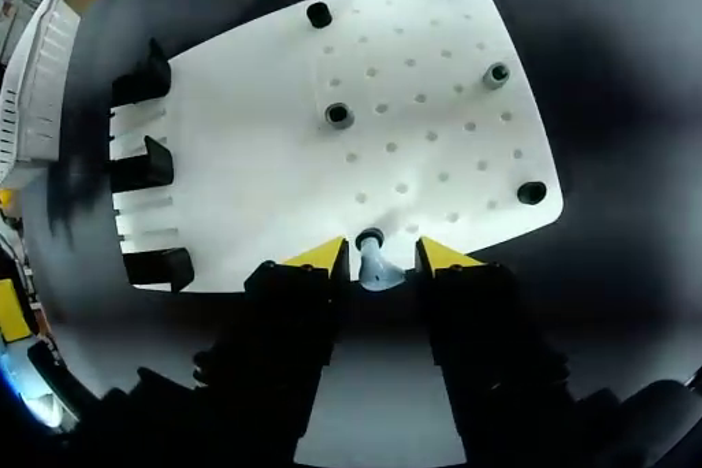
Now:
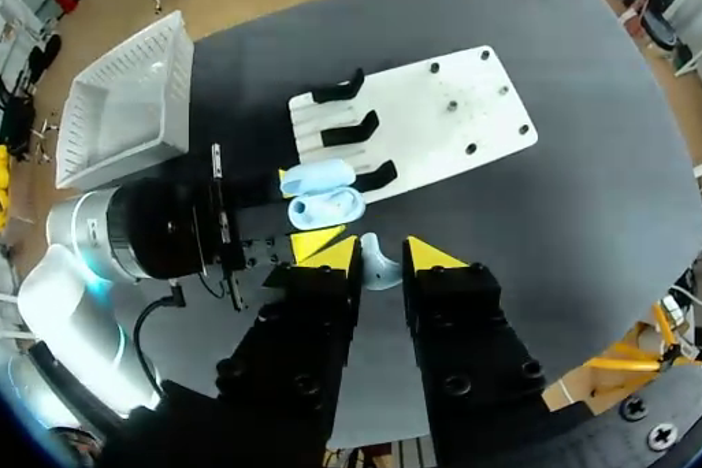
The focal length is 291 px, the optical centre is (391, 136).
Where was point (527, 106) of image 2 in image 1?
[552, 116]
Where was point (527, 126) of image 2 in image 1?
[542, 182]
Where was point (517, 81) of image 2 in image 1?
[535, 50]
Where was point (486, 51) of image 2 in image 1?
out of view
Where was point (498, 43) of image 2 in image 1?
out of view
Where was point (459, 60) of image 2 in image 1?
out of view
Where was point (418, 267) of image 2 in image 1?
on the gripper
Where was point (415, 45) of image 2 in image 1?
out of view
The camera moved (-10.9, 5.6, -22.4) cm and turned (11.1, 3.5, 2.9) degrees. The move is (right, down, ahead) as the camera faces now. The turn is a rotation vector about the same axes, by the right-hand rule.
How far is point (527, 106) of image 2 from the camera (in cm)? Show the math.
Match in image 1: (552, 116)
Lens distortion: too large to triangulate
Depth: about 37.2 cm
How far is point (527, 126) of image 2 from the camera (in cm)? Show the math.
Match in image 1: (542, 182)
Lens distortion: too large to triangulate
Depth: about 34.6 cm
